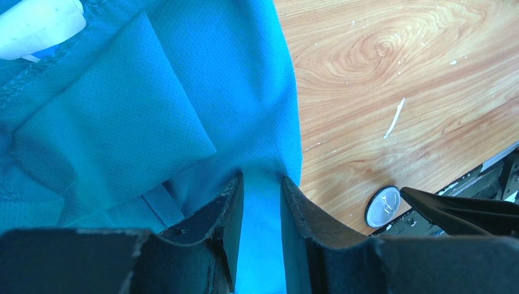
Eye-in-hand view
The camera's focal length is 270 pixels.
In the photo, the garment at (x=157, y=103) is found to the left of the gripper.
